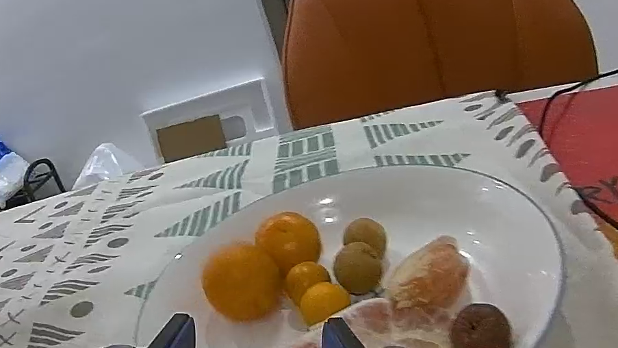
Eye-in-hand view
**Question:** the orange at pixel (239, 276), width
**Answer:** 42 mm.

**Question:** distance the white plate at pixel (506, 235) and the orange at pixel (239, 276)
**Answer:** 138 mm.

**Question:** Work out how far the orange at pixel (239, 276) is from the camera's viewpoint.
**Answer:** 265 mm.

